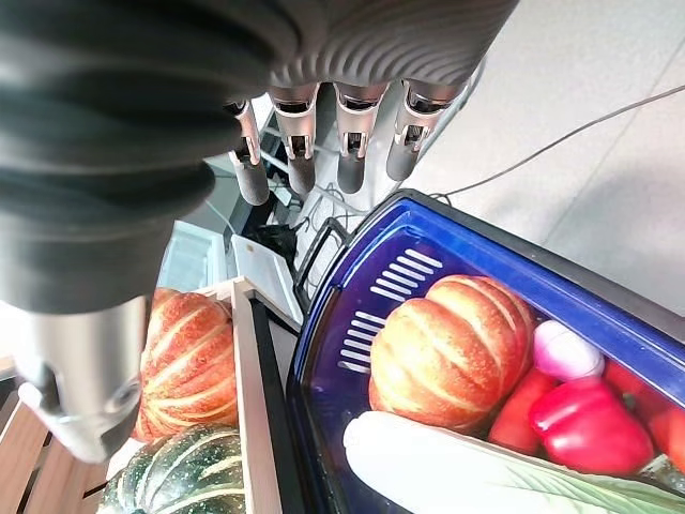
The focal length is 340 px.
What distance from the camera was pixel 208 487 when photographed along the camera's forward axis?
0.340 m

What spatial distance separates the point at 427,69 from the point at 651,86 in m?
0.762

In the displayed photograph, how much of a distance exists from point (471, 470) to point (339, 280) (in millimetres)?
269

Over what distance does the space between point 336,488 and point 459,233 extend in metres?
0.294

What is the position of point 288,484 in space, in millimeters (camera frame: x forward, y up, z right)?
(335, -206, -35)

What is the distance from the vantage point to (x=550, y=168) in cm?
69.3

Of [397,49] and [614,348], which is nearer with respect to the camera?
[397,49]

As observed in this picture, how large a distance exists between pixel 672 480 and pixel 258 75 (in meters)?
0.449

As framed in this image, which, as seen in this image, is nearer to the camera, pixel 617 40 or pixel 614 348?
pixel 614 348

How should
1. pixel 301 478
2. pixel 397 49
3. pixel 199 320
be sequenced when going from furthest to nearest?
pixel 199 320, pixel 301 478, pixel 397 49

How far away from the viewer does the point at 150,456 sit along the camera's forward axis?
393mm

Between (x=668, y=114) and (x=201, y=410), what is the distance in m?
0.841

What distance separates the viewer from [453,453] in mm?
336

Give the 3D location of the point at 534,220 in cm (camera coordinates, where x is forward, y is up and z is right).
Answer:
(70.5, 10.9, 43.0)

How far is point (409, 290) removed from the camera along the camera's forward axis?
0.495m

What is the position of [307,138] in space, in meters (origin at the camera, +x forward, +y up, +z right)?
(0.156, 0.061, -0.008)

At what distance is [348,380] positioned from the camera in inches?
20.60

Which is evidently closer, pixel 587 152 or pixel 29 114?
pixel 29 114

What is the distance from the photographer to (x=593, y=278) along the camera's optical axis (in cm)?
25.4

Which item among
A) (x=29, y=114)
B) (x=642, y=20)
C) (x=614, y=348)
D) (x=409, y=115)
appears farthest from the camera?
(x=642, y=20)

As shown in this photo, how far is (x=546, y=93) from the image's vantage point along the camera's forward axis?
72.0 cm

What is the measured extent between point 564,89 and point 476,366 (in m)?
0.643

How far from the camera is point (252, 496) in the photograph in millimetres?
302
